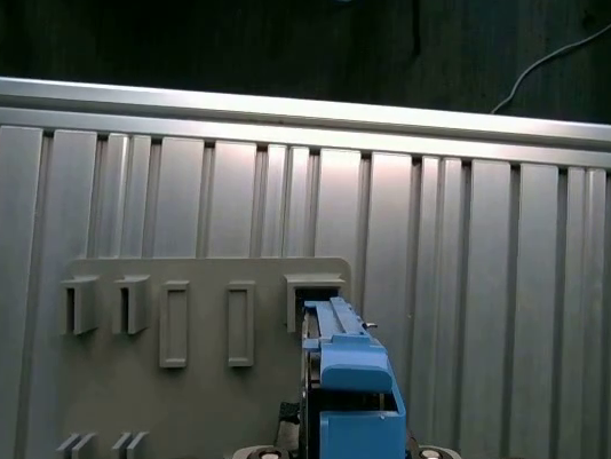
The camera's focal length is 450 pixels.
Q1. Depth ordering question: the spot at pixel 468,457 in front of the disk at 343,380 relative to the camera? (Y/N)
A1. N

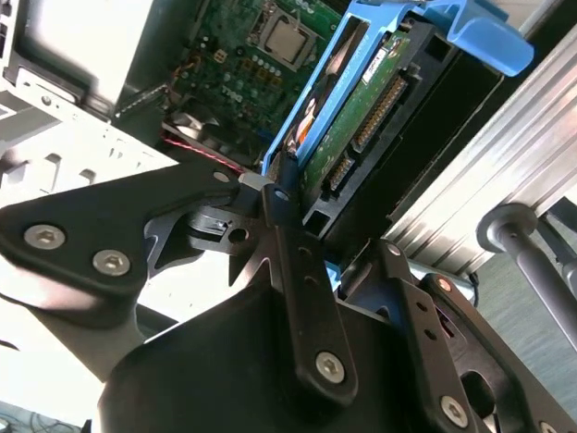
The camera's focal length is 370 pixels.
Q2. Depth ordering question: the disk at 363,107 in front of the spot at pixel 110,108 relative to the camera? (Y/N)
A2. Y

